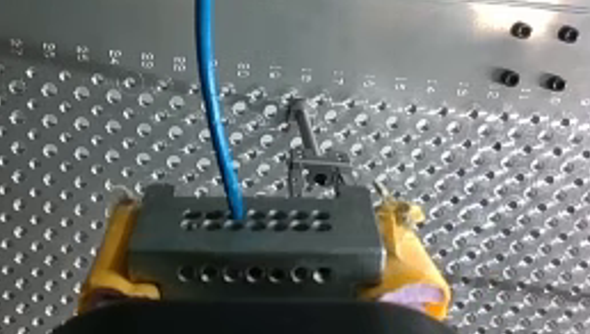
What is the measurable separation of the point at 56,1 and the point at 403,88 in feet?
0.756

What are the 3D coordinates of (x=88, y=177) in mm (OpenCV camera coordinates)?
(-144, 7, 474)

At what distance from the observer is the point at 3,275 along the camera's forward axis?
1.627 feet

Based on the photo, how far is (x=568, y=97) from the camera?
47.1 cm

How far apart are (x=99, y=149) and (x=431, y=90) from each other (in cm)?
22.8

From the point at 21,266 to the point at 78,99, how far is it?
0.137 metres

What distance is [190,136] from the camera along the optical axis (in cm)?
46.8

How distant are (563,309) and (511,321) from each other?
0.039 metres

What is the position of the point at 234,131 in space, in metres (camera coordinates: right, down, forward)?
(-0.041, -0.024, 0.469)

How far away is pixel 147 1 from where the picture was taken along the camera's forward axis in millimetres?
436

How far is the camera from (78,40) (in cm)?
44.1

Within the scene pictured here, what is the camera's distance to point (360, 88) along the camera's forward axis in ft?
1.518

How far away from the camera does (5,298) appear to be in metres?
0.502

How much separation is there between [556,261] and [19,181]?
1.283 ft

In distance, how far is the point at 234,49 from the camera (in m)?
0.449

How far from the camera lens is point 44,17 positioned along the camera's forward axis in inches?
17.13

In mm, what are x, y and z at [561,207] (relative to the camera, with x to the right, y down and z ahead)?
(188, 29, 499)

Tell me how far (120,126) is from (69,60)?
54 millimetres
